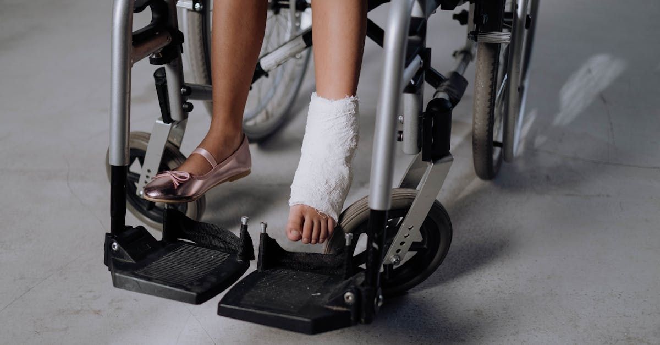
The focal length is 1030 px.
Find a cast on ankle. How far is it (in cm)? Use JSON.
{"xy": [326, 156], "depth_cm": 132.3}
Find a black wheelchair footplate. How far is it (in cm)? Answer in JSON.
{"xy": [178, 258], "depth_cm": 133.4}
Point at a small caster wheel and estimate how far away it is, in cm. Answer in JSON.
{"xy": [417, 252], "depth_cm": 147.9}
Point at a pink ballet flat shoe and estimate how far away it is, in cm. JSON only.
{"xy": [201, 183], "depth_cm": 142.4}
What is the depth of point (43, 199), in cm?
172.0
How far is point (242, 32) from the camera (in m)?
1.451
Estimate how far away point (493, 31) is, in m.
1.519
